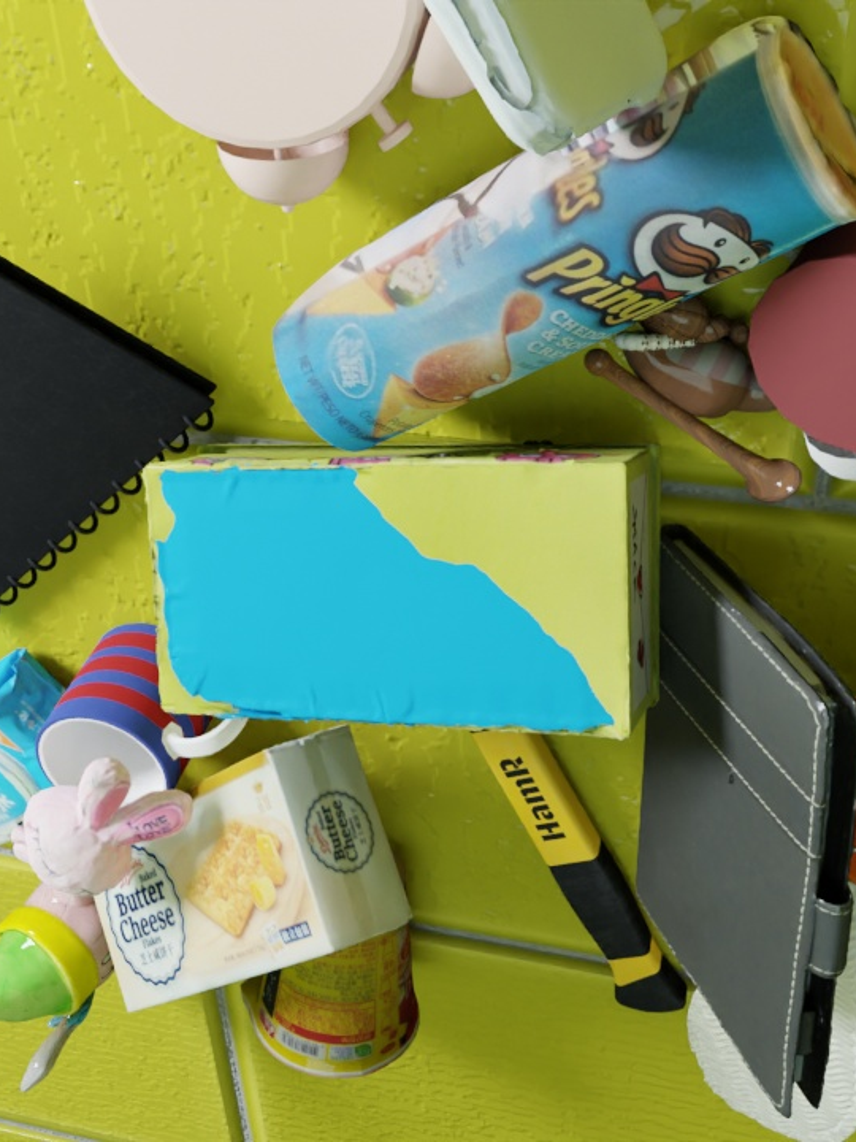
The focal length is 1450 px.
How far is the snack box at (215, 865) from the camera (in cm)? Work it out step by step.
Endpoints: (99, 917), (381, 823)
Actual size ≈ 16.0 cm
Size in pixels = √((381 − 99)² + (917 − 823)²) = 297 px
Distance from the camera = focal length × actual size / size in pixels = 1450 × 16.0 / 297 = 78.1 cm
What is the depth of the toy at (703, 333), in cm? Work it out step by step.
Endpoints: (591, 350), (786, 499)
Actual size ≈ 9.9 cm
Size in pixels = √((786 − 591)² + (499 − 350)²) = 245 px
Distance from the camera = focal length × actual size / size in pixels = 1450 × 9.9 / 245 = 58.6 cm
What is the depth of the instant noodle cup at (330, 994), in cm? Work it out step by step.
Endpoints: (256, 1032), (414, 978)
Actual size ≈ 9.6 cm
Size in pixels = √((414 − 256)² + (1032 − 978)²) = 167 px
Distance from the camera = focal length × actual size / size in pixels = 1450 × 9.6 / 167 = 83.4 cm
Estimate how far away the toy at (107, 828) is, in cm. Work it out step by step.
Endpoints: (58, 891), (175, 789)
Actual size ≈ 7.9 cm
Size in pixels = √((175 − 58)² + (891 − 789)²) = 155 px
Distance from the camera = focal length × actual size / size in pixels = 1450 × 7.9 / 155 = 73.9 cm
